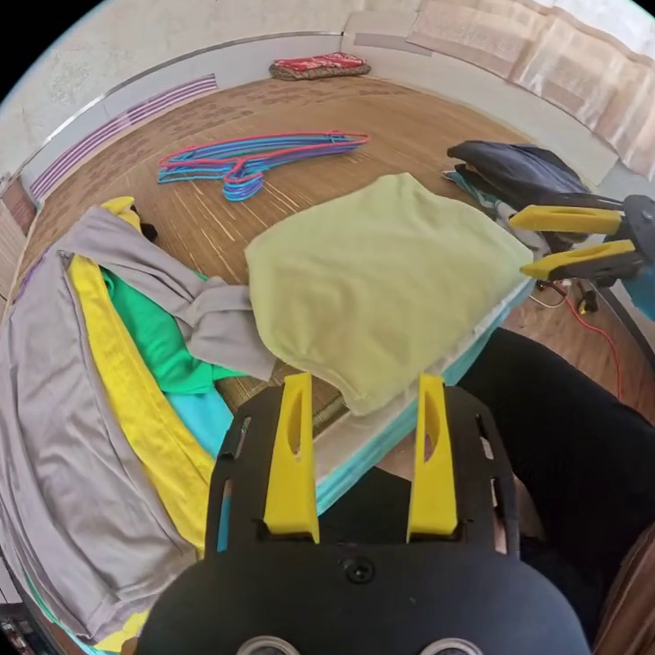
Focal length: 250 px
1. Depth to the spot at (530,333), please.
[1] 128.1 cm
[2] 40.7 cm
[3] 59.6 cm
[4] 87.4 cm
4
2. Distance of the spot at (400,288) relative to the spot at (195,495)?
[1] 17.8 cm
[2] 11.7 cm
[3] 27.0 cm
3
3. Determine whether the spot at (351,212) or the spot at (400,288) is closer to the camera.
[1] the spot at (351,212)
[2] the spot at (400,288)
2
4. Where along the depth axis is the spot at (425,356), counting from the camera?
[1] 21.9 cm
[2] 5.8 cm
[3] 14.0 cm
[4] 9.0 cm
1
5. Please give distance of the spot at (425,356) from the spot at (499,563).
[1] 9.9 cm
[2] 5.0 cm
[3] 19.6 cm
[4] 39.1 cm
3
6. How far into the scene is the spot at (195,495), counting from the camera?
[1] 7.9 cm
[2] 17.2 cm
2
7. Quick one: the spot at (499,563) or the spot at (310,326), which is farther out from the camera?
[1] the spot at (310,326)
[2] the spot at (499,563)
1
